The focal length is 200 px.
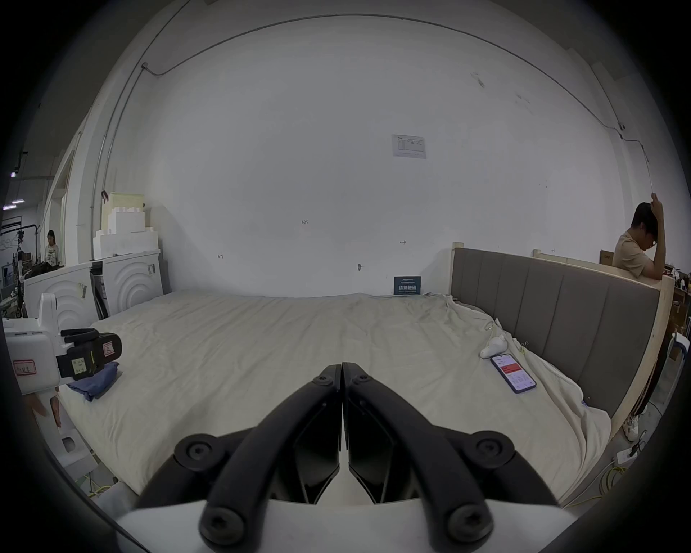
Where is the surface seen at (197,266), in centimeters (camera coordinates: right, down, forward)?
(-113.6, -8.3, 130.3)

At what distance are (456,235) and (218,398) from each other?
4.694ft

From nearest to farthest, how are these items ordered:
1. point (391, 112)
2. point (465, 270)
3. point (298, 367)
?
point (298, 367), point (465, 270), point (391, 112)

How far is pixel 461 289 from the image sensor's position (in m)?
0.998

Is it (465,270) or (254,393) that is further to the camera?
(465,270)

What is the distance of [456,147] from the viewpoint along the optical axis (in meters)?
1.081

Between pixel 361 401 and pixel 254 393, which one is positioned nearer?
pixel 361 401

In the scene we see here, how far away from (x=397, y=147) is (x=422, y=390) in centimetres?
130.3

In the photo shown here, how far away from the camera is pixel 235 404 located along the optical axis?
363mm

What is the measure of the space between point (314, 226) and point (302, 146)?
1.793 feet

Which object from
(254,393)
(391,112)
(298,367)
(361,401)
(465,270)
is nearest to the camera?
(361,401)

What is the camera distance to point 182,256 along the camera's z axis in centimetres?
129.6

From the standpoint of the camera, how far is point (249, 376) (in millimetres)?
468

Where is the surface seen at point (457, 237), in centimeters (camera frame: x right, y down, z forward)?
(73.2, -26.2, 119.7)

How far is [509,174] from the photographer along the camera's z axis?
1.080 m

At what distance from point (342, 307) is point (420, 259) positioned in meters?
0.601

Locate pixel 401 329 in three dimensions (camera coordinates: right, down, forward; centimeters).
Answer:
(21.3, 19.9, 74.8)

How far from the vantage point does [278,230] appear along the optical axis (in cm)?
123.9

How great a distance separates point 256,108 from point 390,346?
172.0 centimetres

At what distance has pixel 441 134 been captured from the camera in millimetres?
1069

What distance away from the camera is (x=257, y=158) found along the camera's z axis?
1149 mm

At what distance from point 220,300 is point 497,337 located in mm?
1382

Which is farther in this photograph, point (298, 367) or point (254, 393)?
point (298, 367)
